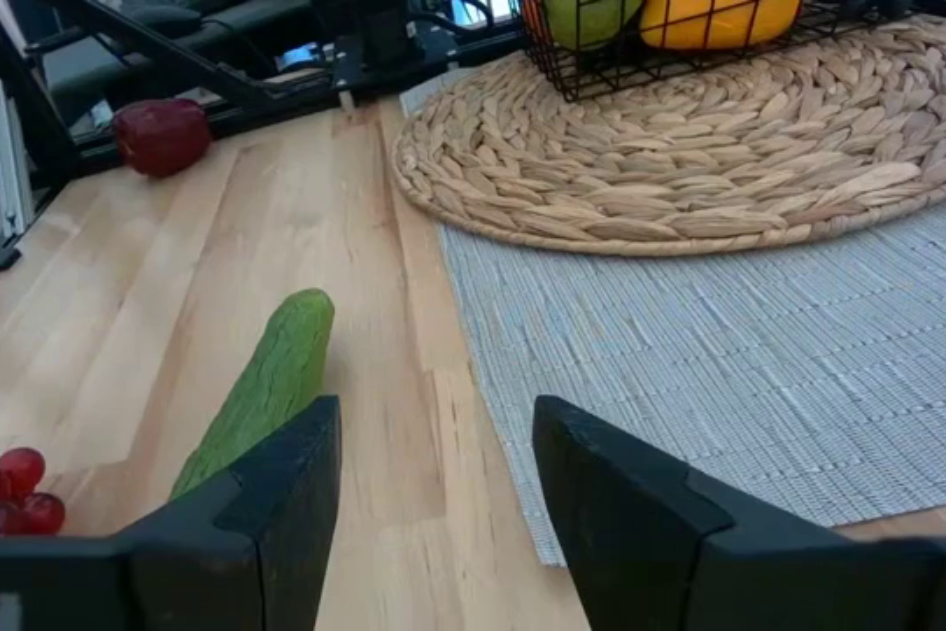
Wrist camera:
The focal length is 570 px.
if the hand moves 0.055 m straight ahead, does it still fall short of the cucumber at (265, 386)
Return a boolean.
true

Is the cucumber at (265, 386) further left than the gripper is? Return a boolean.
true

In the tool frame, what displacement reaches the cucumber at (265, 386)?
left by 0.060 m, down by 0.047 m, forward by 0.103 m

